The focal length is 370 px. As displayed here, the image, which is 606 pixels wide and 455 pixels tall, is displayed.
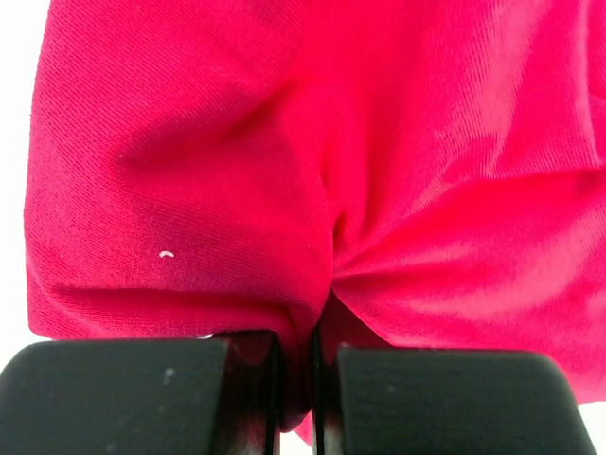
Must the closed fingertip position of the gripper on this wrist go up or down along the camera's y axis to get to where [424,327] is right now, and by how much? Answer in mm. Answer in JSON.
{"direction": "down", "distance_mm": 20}

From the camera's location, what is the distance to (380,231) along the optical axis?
4.91 inches

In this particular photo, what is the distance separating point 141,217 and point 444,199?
0.318 feet

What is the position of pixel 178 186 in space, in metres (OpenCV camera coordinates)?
(-0.029, -0.010, 0.087)

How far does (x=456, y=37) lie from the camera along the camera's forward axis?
0.106 metres

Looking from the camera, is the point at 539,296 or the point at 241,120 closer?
the point at 241,120

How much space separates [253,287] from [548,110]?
0.112 m

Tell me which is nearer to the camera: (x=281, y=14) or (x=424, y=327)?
(x=281, y=14)

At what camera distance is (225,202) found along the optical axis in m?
0.089

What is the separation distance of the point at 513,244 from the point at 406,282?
0.043 metres

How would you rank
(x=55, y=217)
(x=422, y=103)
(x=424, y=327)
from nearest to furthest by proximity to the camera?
(x=55, y=217)
(x=422, y=103)
(x=424, y=327)

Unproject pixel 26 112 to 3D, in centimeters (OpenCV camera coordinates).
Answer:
(-11.2, -4.7, 14.8)

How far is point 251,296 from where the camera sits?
0.296 feet

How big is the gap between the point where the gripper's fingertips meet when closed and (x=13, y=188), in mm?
134

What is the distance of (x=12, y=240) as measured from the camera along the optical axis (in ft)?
0.593

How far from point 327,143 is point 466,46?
4.9cm

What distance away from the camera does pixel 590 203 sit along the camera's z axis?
136 mm

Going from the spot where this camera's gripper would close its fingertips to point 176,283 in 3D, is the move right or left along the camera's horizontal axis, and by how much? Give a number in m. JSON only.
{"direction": "left", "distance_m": 0.027}

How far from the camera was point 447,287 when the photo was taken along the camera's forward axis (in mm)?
137

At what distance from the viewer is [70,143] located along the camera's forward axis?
0.081 m

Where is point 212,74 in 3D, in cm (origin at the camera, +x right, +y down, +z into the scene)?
(-2.1, -3.6, 8.5)

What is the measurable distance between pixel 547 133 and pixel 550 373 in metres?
0.119

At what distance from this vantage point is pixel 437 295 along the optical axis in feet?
0.451

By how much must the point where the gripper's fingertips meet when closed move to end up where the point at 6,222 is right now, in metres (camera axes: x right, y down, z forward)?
(-0.139, -0.022, 0.027)

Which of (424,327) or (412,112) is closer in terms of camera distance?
(412,112)

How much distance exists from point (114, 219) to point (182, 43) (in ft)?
0.139

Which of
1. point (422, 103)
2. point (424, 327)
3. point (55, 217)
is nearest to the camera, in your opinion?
point (55, 217)
